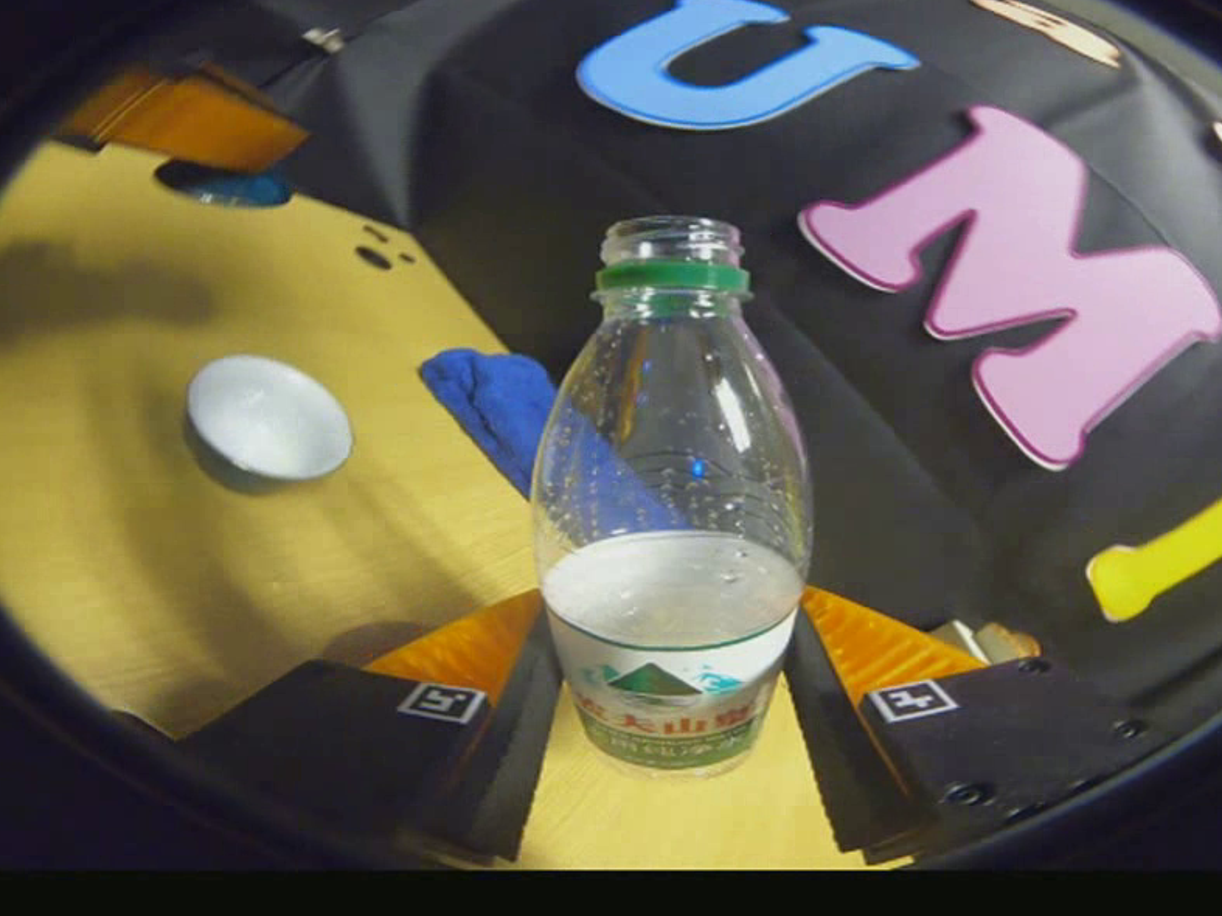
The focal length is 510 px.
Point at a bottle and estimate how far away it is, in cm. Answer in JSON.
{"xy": [674, 463], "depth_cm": 9.8}
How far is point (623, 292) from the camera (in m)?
0.102
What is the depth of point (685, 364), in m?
0.100
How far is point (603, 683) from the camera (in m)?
0.107
